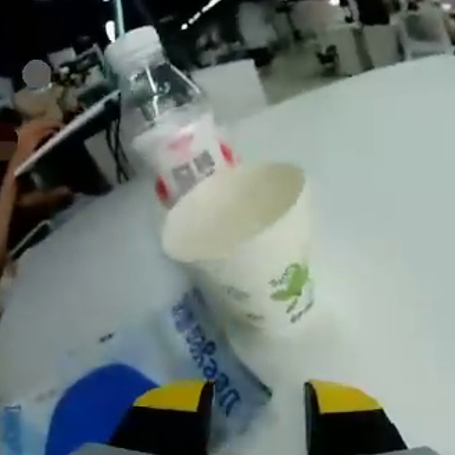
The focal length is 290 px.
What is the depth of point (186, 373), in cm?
14.6
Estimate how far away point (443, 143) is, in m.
0.26
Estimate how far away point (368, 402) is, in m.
0.08
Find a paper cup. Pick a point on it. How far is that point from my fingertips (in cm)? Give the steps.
Where the fingertips would meet: at (276, 360), depth: about 12.8 cm
Paper cup: at (239, 229), depth: about 12.0 cm
Ahead = object depth - fingertip depth = 12.0 - 12.8 = -0.8 cm
Right of the fingertips: about -1.6 cm
Down from the fingertips: about -6.0 cm
Distance = sqrt(ahead^2 + right^2 + down^2) = sqrt((-0.8)^2 + (-1.6)^2 + (-6.0)^2) = 6.3 cm
